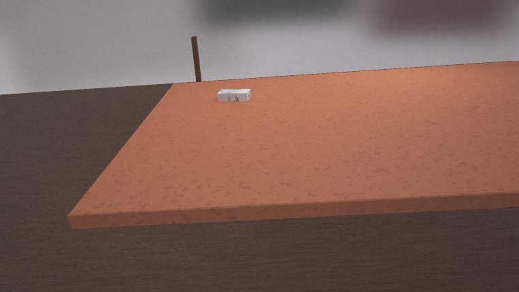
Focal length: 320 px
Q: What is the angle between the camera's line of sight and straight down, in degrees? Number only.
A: 67
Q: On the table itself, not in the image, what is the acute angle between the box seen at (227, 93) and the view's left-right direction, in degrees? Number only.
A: 9
